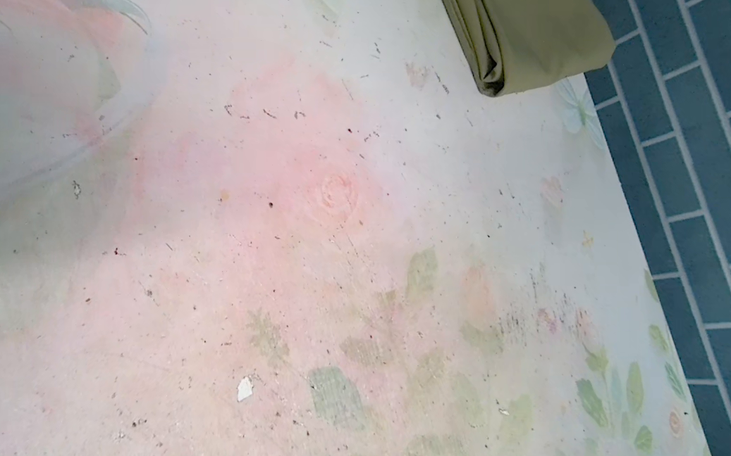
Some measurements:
distance camera point x=467, y=361
Give it in mm. Answer in JSON. -> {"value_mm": 387}
Tell me the distance from the viewpoint to the folded olive-khaki skirt @ x=523, y=24. Give it in mm. Answer in JSON. -> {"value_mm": 495}
Is point x=326, y=293 or is point x=438, y=400 the farther one from the camera? Answer in JSON. -> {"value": "point x=438, y=400"}
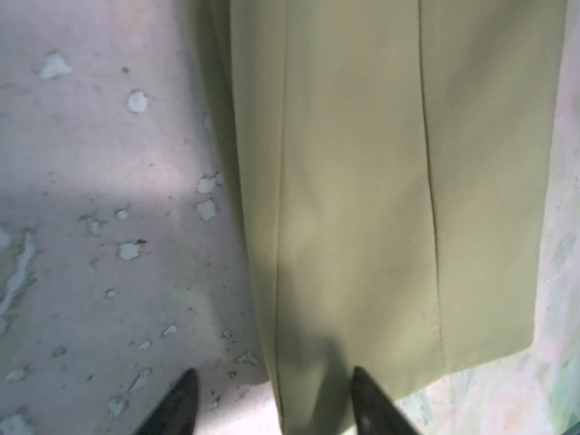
distance camera the cloth @ x=386, y=188
Give it in mm. Answer in JSON. -> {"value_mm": 108}
Tell me the distance from the viewpoint to point x=53, y=176. Give it in mm. Answer in JSON. -> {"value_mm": 72}
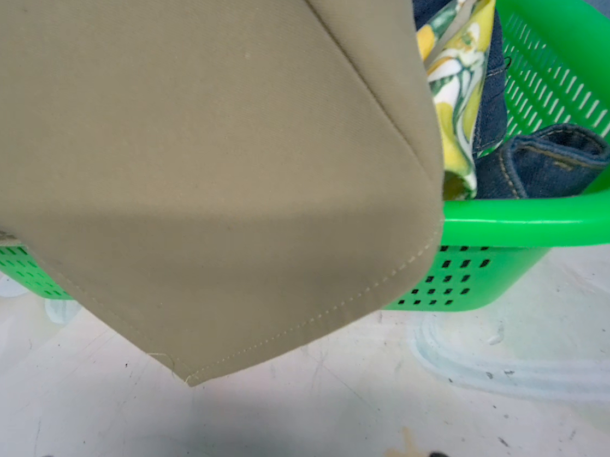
distance camera point x=19, y=292
Give it in mm. Answer in JSON. -> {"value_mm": 230}
Tell me the distance from the viewpoint to point x=410, y=407. Give it in mm. Answer in JSON. -> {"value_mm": 180}
